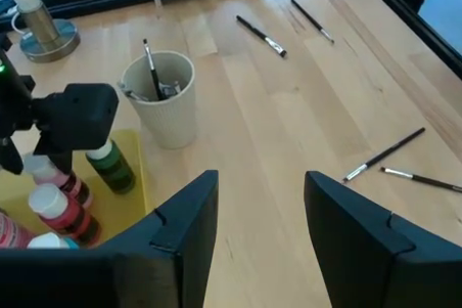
Q1. In a 1x2 grid whose cells are indexed by decreasing x, which cell contains the white cap near 48,201, column 1 or column 0?
A) column 1
B) column 0
A1. A

Q2. Turning the camera which way, right or left, would succeed in moving the yellow tray near 119,210 toward the centre of the frame?
A) left
B) right
A2. A

